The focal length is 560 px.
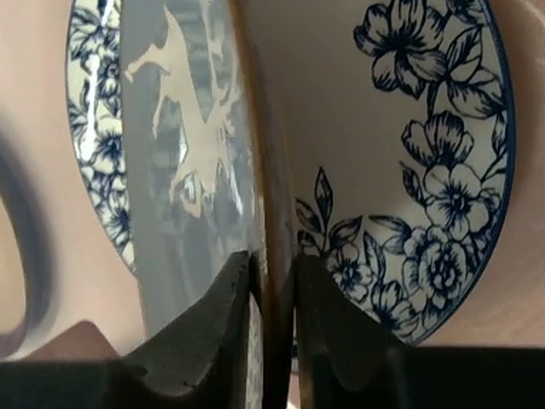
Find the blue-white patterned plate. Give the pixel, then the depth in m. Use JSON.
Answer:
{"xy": [427, 94], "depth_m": 0.186}

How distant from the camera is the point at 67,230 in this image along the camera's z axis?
0.359m

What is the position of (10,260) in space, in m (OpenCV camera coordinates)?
(-0.187, 0.040, 0.402)

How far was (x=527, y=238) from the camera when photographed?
19.7 centimetres

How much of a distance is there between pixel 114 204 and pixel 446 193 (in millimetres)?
163

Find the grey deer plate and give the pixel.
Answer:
(192, 109)

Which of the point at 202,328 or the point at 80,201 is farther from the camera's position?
the point at 80,201

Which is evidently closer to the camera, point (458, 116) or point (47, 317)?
point (458, 116)

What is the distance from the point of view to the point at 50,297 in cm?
39.4

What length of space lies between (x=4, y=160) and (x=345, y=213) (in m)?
0.263

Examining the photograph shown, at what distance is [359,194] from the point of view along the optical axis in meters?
0.217

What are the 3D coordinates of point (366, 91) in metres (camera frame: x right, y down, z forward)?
(0.034, -0.041, 0.202)

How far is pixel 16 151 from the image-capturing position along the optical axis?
14.55 inches

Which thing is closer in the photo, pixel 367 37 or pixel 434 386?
pixel 434 386

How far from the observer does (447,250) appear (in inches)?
7.63

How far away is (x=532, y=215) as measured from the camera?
19.3cm

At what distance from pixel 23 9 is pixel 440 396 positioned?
35.5 cm

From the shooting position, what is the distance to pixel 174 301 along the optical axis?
0.718 ft

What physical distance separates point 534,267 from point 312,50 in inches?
4.44
